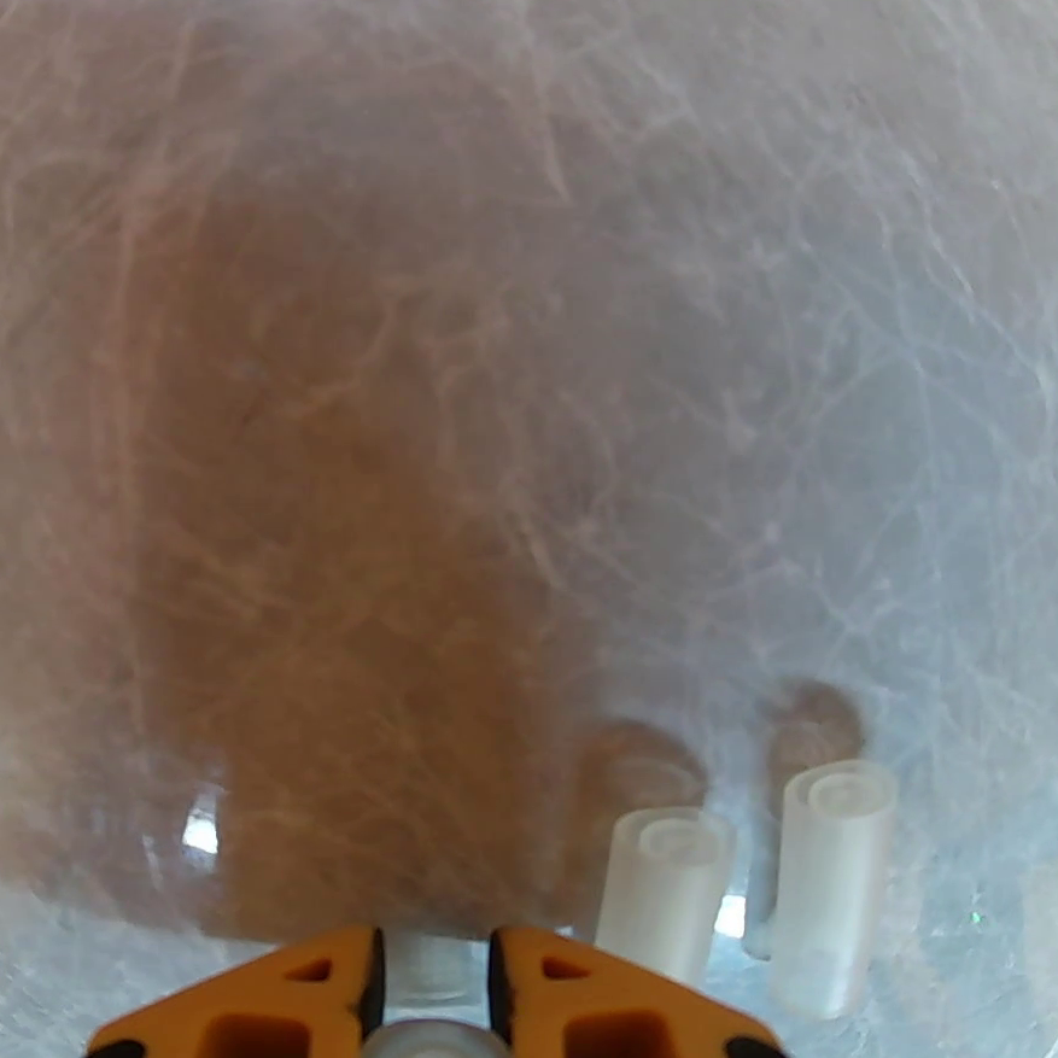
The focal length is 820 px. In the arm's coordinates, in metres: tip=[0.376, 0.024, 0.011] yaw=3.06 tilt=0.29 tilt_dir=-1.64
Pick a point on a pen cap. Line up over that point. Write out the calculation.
Pen cap: pixel (839, 811)
Where the gripper would land: (373, 919)
Gap right in the picture ≈ 0.058 m
Gap up in the picture ≈ 0.014 m
Picture right, in the arm's axes = (cos(yaw), sin(yaw)) = (cos(3.06), sin(3.06)) = (-0.997, 0.082)
Picture up, in the arm's axes = (-sin(yaw), cos(yaw)) = (-0.082, -0.997)
Move = gap right × picture right + gap up × picture up = 0.058 × (-0.997, 0.082) + 0.014 × (-0.082, -0.997) = (-0.059, -0.009) m
New position = tip + move = (0.376, 0.024) + (-0.059, -0.009) = (0.317, 0.015) m
Length of the move = √((-0.059)² + (-0.009)²) = 0.060 m
Lined up before the move (within 0.02 m)? 0.060 ≥ 0.02, so no
